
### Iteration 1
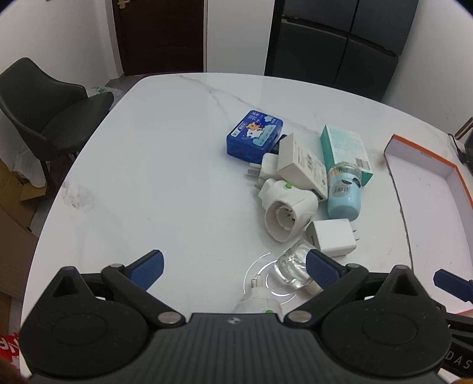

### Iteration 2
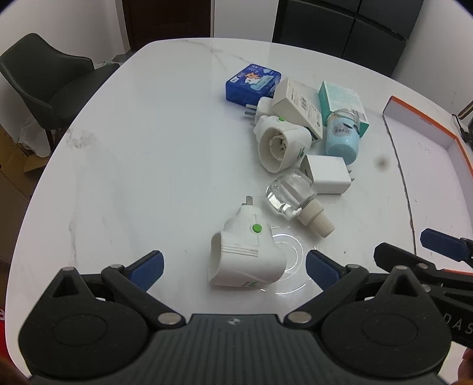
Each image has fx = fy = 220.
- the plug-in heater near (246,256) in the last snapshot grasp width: 50 mm
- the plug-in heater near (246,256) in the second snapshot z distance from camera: 152 mm
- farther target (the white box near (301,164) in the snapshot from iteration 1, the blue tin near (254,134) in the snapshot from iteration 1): the blue tin
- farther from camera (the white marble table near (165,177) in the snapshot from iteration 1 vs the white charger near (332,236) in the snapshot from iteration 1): the white marble table
